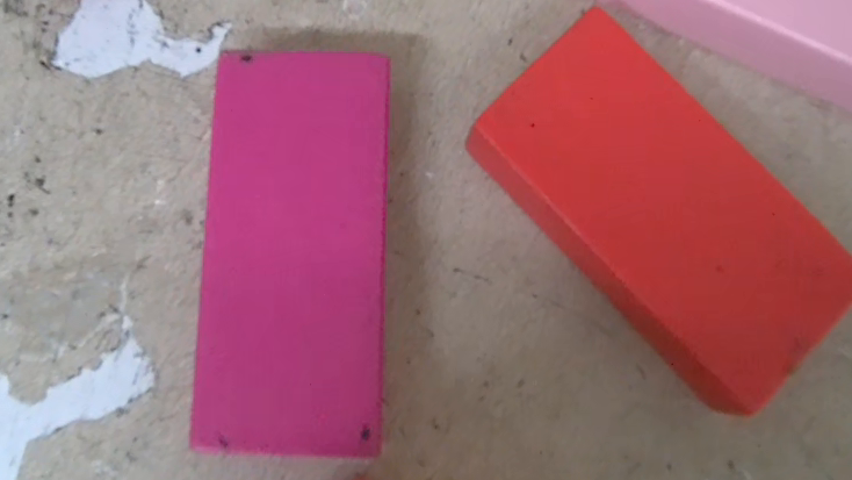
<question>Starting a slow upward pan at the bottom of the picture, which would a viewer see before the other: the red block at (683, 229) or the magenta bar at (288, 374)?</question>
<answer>the magenta bar</answer>
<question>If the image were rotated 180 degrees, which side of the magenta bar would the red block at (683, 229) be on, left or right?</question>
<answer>left</answer>
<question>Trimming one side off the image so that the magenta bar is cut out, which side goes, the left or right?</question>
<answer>left</answer>
